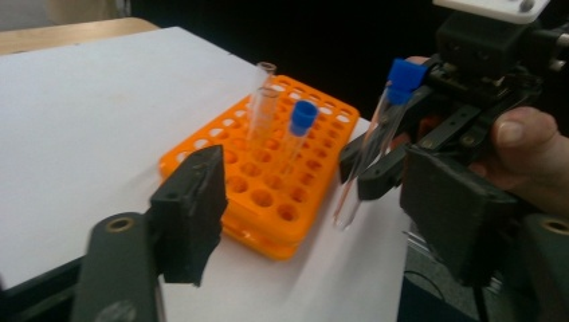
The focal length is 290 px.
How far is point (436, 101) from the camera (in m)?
0.201
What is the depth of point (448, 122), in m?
0.179
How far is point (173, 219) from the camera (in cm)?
7.0
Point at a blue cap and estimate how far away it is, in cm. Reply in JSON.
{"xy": [305, 112], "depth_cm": 18.5}
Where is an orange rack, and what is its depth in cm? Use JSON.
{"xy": [271, 211], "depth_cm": 21.4}
